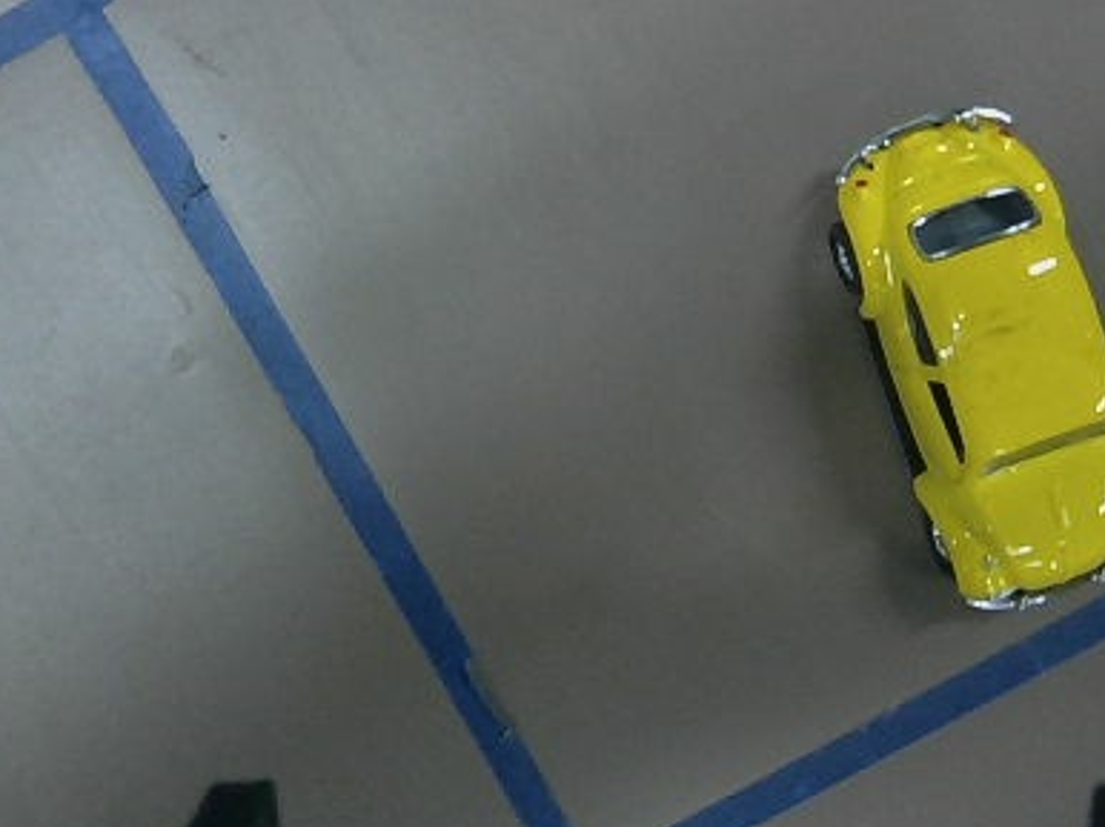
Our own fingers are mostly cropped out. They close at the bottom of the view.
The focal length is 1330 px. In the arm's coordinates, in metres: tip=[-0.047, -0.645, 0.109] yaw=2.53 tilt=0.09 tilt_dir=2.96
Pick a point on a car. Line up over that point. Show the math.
Car: at (951, 250)
Going straight down, the gripper lands at: (583, 569)
Offset right in the picture ≈ 0.077 m
Offset up in the picture ≈ 0.066 m
Picture right, in the arm's axes = (cos(yaw), sin(yaw)) = (cos(2.53), sin(2.53)) = (-0.819, 0.574)
Picture up, in the arm's axes = (-sin(yaw), cos(yaw)) = (-0.574, -0.819)
Move = offset right × picture right + offset up × picture up = 0.077 × (-0.819, 0.574) + 0.066 × (-0.574, -0.819) = (-0.101, -0.010) m
Target = tip + move = (-0.047, -0.645) + (-0.101, -0.010) = (-0.148, -0.655) m
Distance to move = √((-0.101)² + (-0.010)²) = 0.101 m
Lined up before the move (within 0.02 m)? 0.101 ≥ 0.02, so no
